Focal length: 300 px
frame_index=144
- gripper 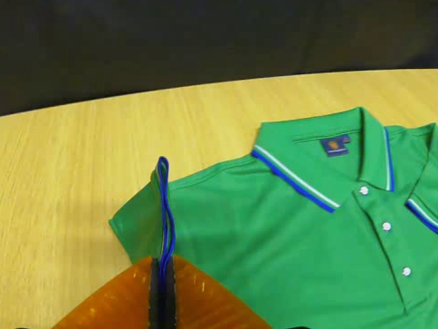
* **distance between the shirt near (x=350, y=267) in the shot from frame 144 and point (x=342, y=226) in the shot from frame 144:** 4.2 cm
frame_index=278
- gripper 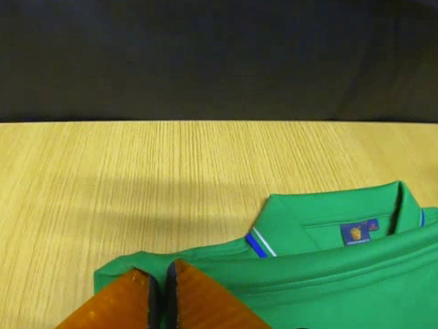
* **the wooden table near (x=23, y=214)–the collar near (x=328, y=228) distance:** 23.7 cm
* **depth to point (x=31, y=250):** 16.4 cm
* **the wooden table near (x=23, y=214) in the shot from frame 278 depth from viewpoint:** 18.3 cm
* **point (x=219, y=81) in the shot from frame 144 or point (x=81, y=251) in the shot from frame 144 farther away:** point (x=219, y=81) in the shot from frame 144
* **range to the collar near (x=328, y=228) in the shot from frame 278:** 21.1 cm
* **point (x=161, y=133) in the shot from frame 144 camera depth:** 29.2 cm
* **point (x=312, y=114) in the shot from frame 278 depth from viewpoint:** 29.6 cm
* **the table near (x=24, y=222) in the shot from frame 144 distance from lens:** 20.2 cm
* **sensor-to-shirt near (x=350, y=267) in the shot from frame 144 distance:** 19.5 cm
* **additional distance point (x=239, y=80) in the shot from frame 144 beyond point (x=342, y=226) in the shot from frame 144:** 14.6 cm
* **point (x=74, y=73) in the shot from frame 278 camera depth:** 21.9 cm
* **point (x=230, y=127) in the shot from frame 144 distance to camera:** 30.5 cm
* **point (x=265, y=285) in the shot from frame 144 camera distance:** 18.6 cm
